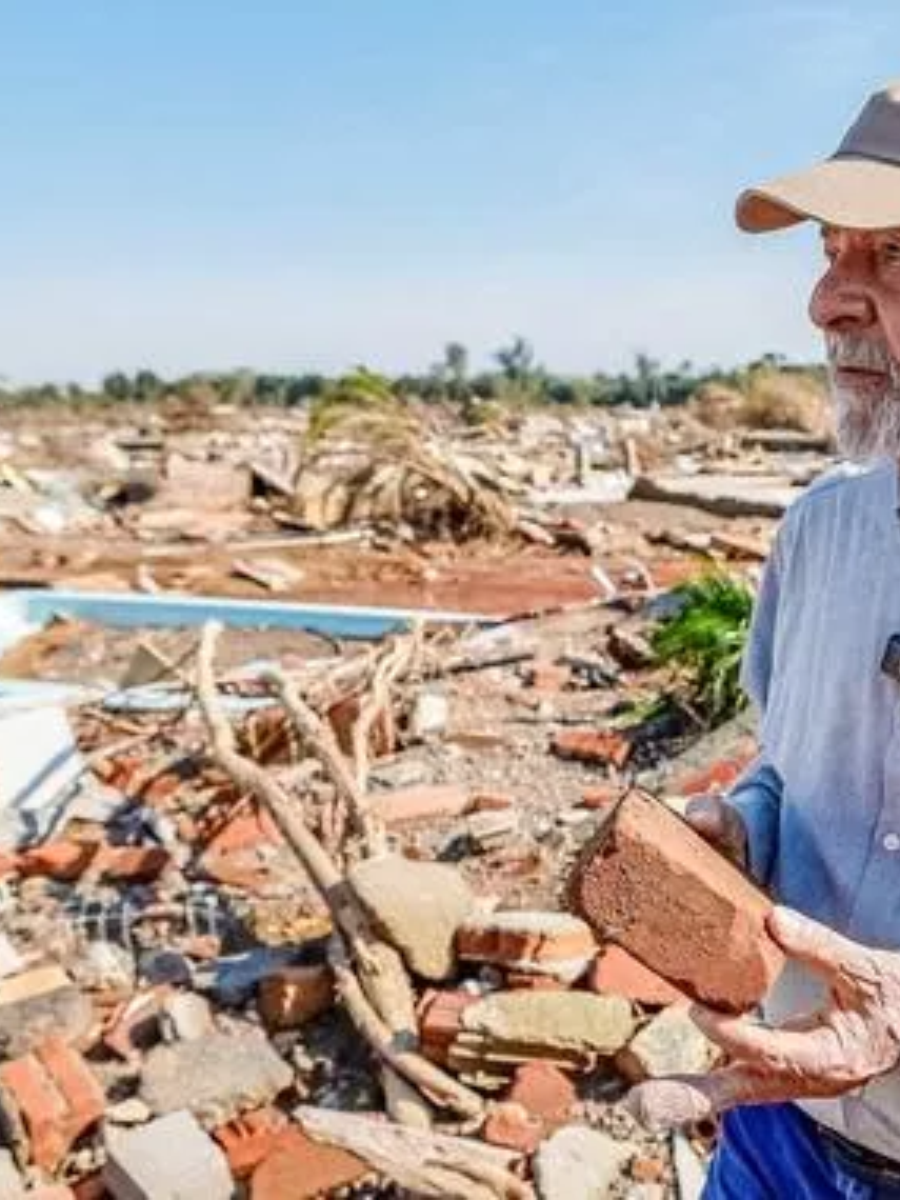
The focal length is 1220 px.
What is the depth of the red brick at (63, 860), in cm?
469.1
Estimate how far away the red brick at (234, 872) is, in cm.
459.8
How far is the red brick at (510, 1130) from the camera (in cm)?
296.8
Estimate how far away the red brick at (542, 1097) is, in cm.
309.2
